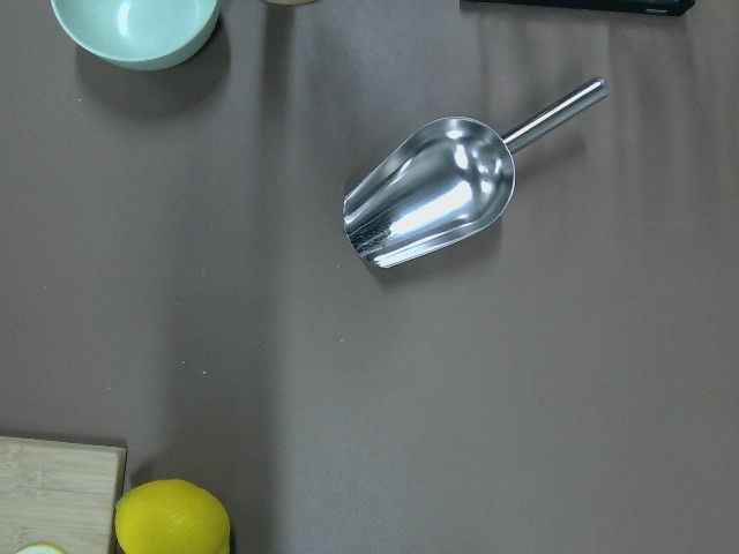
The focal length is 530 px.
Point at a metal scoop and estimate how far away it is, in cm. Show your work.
Position in the image: (442, 187)
Endpoints: (441, 119), (509, 200)
Apparent span = √((509 − 441)² + (200 − 119)²) = 106 px
Physical span ≈ 8.7 cm
Depth = focal length × physical span / apparent span = 530 × 8.7 / 106 = 43.5 cm
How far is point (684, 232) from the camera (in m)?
0.47
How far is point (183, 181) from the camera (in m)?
0.46
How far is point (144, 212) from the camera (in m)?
0.46
